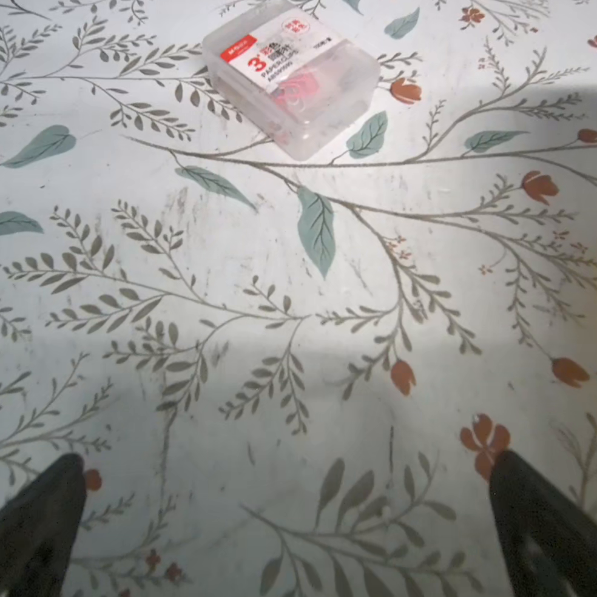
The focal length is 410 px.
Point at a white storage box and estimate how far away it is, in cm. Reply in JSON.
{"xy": [292, 73], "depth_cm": 16.9}
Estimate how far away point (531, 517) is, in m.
0.080
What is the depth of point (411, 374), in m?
0.138
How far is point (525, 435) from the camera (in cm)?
12.9
